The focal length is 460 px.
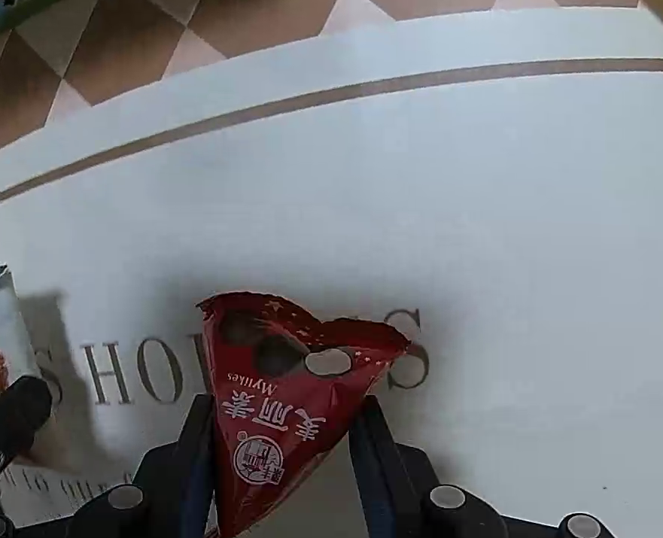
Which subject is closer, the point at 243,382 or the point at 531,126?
the point at 243,382

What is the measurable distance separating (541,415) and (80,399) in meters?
0.189

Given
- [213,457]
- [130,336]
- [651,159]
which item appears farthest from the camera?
[130,336]

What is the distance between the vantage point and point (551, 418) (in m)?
0.150

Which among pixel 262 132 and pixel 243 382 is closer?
pixel 243 382

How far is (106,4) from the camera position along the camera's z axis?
0.500ft

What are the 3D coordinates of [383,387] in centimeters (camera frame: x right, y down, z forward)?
(1.8, 4.1, 15.8)

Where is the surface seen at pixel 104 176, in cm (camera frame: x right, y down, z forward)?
(-8.6, -3.6, 16.0)

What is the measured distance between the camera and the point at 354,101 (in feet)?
0.471

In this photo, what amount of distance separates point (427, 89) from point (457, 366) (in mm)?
92

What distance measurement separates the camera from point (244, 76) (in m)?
0.147

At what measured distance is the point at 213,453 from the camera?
101 millimetres

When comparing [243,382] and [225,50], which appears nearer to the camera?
[243,382]

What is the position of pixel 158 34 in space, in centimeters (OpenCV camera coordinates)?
(-6.3, -9.0, 15.2)

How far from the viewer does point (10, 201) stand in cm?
16.8

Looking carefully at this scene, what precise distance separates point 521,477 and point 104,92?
0.219m

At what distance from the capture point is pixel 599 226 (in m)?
0.138

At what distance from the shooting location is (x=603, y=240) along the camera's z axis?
138mm

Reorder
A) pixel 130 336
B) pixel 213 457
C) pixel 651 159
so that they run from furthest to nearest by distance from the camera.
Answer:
pixel 130 336, pixel 651 159, pixel 213 457

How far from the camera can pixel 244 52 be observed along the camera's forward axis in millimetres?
150

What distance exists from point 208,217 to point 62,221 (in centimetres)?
6.7

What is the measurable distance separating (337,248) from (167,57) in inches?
3.75
